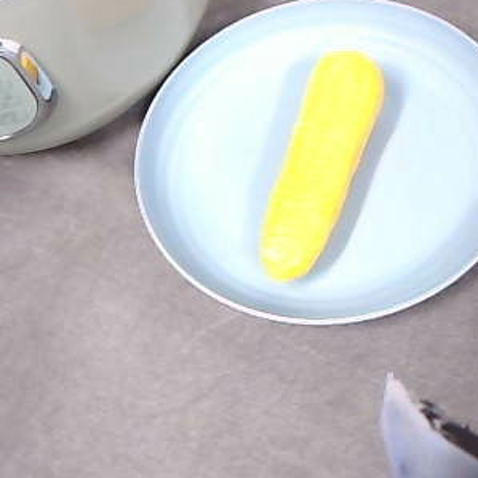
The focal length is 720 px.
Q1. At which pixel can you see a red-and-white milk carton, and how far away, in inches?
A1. The camera can't see the red-and-white milk carton from here.

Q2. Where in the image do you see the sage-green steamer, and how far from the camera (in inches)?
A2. <98, 3>, 14 inches

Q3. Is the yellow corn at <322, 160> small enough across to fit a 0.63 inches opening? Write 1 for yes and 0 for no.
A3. 0

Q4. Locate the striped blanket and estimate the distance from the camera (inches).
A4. I don't see the striped blanket anywhere in the frame.

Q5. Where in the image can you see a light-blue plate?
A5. <191, 163>

